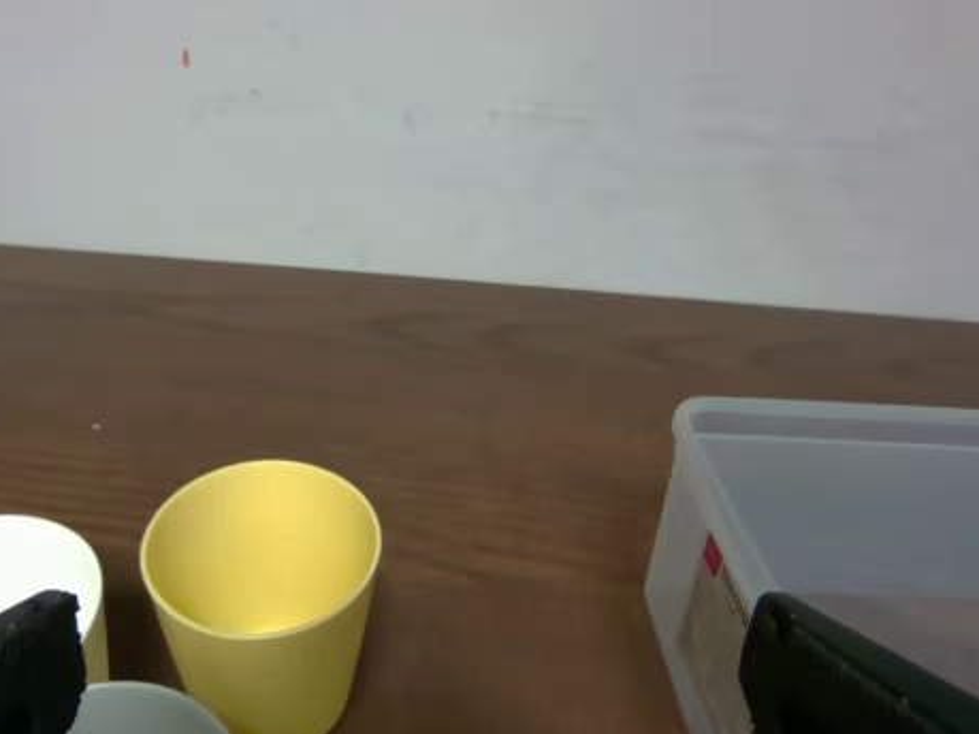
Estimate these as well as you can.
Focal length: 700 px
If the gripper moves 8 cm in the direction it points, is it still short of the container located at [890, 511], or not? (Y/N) Y.
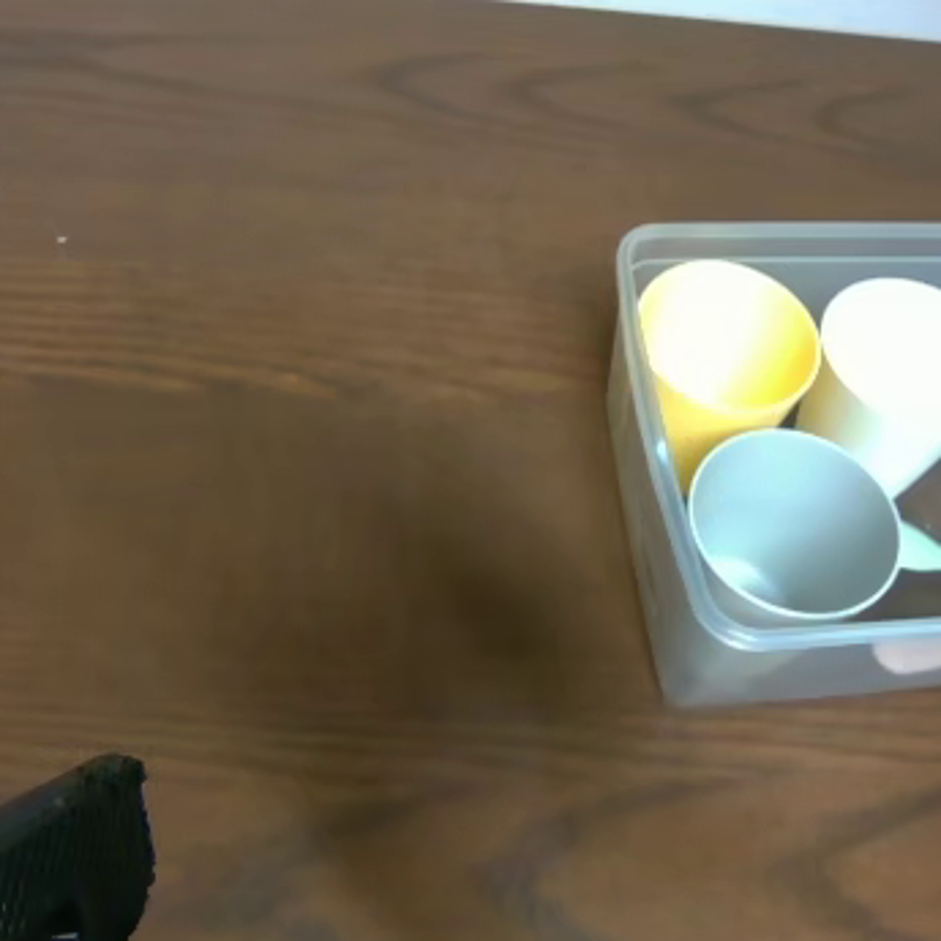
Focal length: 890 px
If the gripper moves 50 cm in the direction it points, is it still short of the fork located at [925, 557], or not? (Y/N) N.
